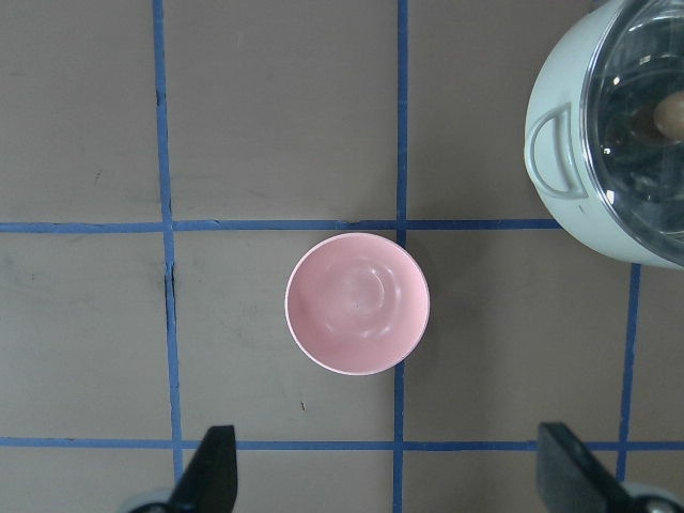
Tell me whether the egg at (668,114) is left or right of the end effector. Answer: right
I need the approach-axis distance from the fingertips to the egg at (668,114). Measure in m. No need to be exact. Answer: 0.27 m
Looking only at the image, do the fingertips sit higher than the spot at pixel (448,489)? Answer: yes
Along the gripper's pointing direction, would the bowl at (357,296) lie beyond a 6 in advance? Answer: yes
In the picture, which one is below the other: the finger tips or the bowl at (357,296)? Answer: the finger tips
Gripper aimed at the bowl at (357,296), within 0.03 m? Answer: yes
